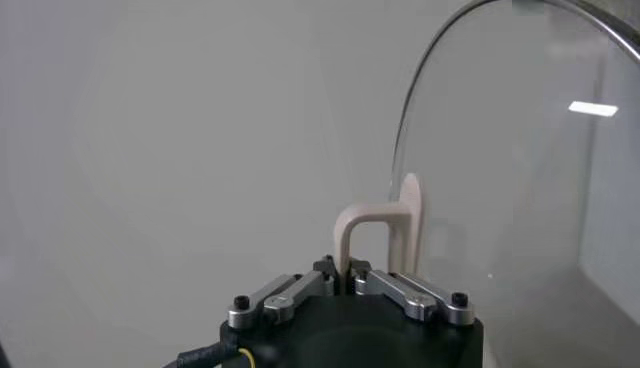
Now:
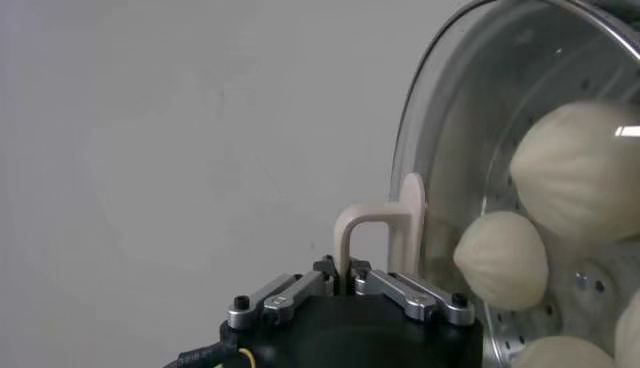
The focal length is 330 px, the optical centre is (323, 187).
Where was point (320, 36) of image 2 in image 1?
out of view
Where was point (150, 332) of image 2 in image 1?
[245, 118]
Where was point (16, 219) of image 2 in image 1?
[127, 28]
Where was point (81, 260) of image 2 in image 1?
[181, 58]
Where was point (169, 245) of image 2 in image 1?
[252, 29]
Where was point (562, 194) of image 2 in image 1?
out of view
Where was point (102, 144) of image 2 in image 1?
out of view
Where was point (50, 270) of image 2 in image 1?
[159, 72]
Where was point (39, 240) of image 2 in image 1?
[147, 45]
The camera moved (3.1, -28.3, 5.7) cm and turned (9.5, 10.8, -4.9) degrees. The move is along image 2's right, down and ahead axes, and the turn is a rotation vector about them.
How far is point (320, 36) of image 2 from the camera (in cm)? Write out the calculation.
In image 1: out of view, so can't triangulate
Depth ~ 46.4 cm
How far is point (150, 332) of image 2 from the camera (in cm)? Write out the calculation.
In image 1: (245, 118)
Lens distortion: small
With the camera's turn undone = (245, 118) rotated by (-9.5, -10.8, 4.9) degrees = (182, 162)
Shift in y = 162 - 332 = -170 px
Pixels from centre = 162 - 187 = -25 px
Depth = (focal length * move down - pixels from centre * move ahead) / shift = (330 * (-28.3) - (-25) * 5.7) / (-170) = (-9339 - (-142.5)) / (-170) = -9196.5 / (-170) = 54.1 cm
